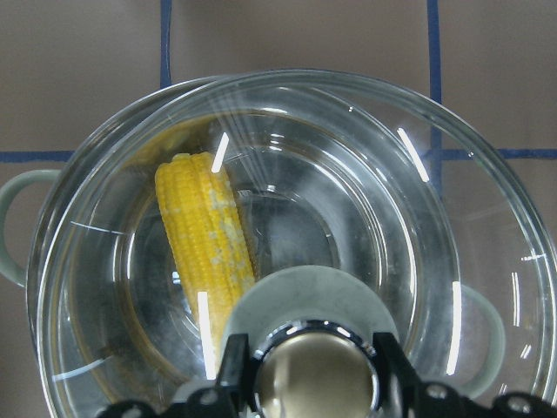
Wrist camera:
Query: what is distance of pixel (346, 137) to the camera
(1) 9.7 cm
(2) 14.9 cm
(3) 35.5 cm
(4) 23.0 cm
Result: 4
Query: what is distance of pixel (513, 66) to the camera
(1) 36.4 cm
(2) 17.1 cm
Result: 1
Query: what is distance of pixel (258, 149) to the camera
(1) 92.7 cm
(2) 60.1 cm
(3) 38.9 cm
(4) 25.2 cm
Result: 4
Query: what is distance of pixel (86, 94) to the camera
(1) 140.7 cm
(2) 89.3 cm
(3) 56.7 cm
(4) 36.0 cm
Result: 4
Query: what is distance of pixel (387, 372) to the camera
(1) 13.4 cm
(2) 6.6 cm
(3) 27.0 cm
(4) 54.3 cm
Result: 1
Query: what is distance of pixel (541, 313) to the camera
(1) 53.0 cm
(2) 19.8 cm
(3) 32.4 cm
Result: 2
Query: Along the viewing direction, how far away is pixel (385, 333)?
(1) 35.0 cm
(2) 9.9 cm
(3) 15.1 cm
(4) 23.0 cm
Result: 3
